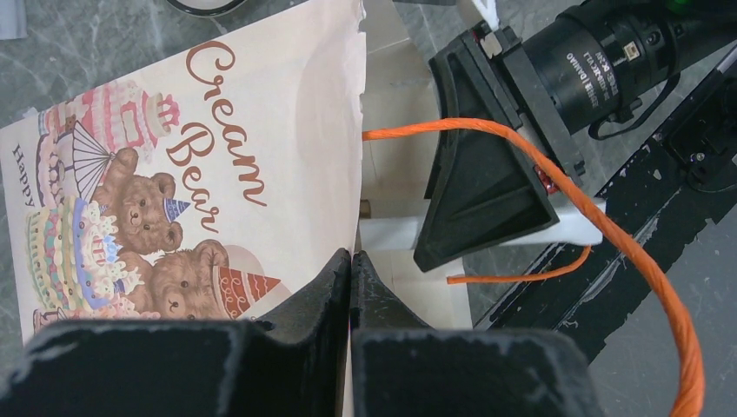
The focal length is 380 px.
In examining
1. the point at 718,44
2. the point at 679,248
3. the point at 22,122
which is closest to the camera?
the point at 718,44

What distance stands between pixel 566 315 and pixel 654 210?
0.156 m

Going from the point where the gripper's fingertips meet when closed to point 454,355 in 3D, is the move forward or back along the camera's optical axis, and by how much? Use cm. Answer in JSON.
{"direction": "back", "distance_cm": 11.7}

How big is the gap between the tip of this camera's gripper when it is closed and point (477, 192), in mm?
86

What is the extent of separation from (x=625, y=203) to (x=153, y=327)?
0.479 metres

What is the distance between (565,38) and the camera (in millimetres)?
178

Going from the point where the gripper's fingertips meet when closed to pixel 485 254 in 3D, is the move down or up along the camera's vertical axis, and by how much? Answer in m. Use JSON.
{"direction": "down", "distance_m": 0.028}

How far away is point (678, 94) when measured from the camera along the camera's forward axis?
422 mm

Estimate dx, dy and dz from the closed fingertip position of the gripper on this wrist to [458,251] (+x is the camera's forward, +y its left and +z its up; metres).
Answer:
(0.064, -0.058, -0.006)

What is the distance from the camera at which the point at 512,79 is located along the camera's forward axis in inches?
6.70

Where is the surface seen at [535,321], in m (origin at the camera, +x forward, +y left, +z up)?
(0.386, -0.174, -0.114)

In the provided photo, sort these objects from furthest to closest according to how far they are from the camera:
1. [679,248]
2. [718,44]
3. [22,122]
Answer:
[679,248] → [22,122] → [718,44]

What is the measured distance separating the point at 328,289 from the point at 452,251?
13.0 centimetres

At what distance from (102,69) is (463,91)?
0.346 m

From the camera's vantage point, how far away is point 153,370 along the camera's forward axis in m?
0.031

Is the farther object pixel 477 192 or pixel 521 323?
pixel 521 323

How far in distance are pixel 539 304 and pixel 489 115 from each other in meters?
0.283

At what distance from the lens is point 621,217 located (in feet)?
1.327

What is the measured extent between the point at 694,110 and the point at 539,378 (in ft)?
1.765

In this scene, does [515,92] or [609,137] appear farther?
[609,137]

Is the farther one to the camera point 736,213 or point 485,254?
point 736,213

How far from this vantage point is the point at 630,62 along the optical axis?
17.0cm

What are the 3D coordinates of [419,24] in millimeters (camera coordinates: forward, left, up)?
(387, -54, 193)

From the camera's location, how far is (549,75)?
6.96 inches

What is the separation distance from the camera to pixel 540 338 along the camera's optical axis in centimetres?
3.3

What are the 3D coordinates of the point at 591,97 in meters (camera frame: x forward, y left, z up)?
(0.178, -0.107, 0.054)

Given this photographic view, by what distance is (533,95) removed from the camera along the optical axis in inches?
6.76
